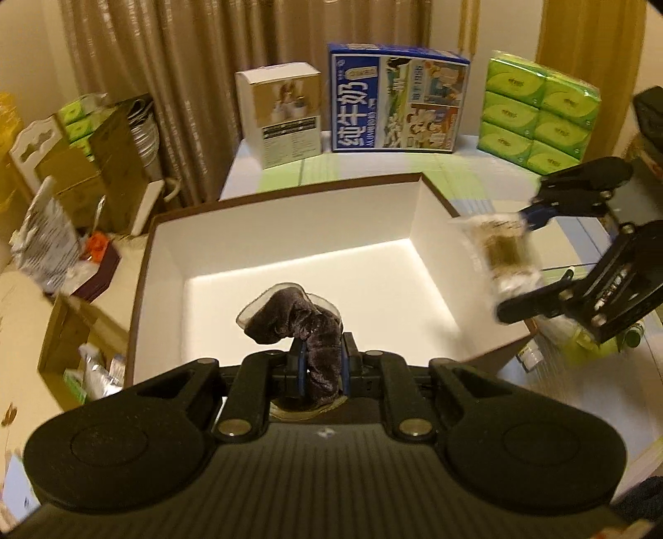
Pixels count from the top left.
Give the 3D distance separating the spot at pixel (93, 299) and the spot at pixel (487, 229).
About 96.2cm apart.
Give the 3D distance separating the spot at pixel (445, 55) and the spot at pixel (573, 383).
About 60.2cm apart.
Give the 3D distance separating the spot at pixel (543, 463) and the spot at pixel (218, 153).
About 178.5cm apart.
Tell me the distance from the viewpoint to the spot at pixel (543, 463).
3.8cm from the camera.
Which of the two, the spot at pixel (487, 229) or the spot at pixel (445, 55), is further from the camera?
The spot at pixel (445, 55) is deeper.
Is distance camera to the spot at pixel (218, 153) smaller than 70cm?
No.
